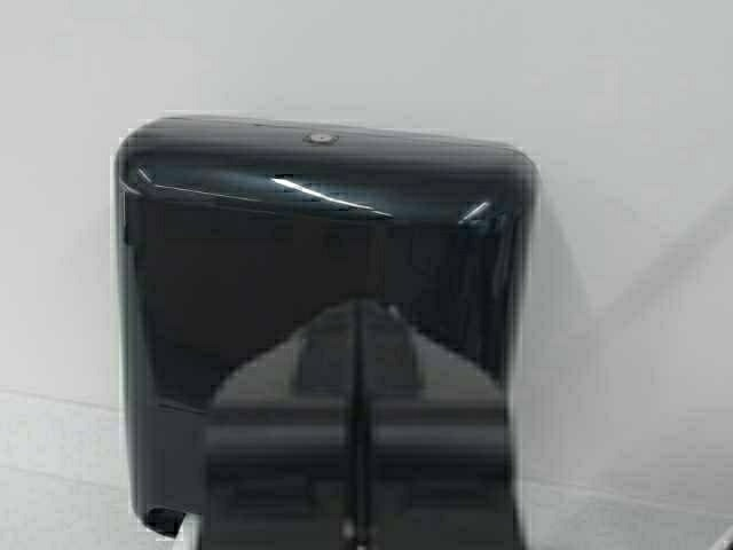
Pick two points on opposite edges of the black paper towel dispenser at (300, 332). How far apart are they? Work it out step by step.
Real size ≈ 28.7 cm
Edge pixels: (123, 332), (512, 332)
Size in pixels = 512 - 123 = 389 px
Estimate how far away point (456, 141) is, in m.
0.587
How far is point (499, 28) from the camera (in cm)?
59.0
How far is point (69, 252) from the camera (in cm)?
72.6
